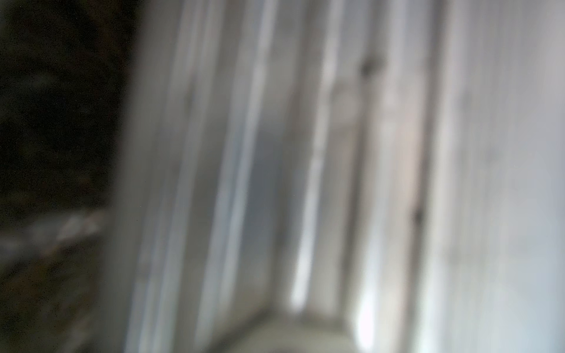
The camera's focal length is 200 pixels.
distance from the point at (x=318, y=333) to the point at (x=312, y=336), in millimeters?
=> 6
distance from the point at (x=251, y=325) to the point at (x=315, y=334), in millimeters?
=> 27
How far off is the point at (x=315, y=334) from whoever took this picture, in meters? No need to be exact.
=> 0.07
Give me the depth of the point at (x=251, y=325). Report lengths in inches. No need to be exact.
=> 2
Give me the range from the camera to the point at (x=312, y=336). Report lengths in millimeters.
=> 67
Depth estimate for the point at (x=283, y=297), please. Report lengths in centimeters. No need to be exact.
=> 8
